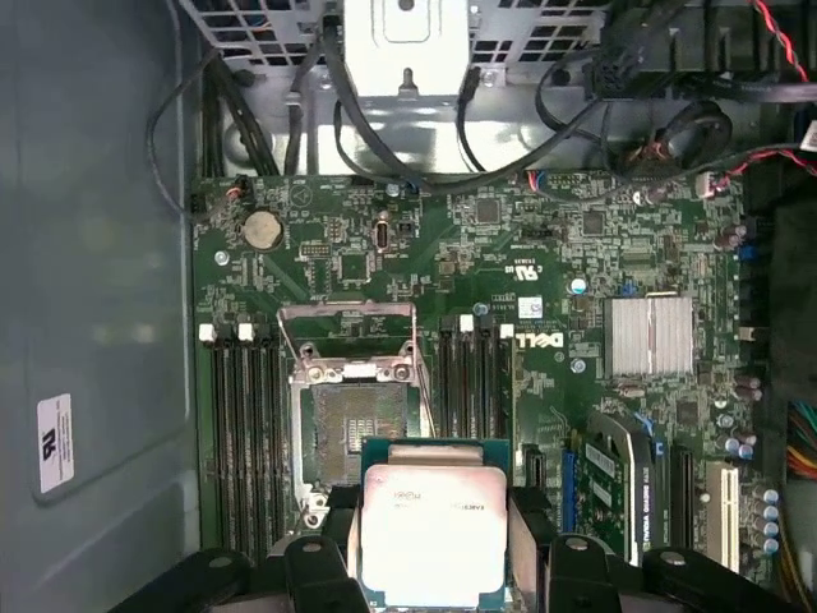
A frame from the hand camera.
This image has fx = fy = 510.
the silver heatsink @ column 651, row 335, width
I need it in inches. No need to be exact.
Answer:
~2 in
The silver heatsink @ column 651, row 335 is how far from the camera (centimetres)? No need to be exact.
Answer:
~27 cm
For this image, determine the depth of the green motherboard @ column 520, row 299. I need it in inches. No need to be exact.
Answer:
~11 in
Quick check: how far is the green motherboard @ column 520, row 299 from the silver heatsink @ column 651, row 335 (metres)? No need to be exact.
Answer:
~0.07 m
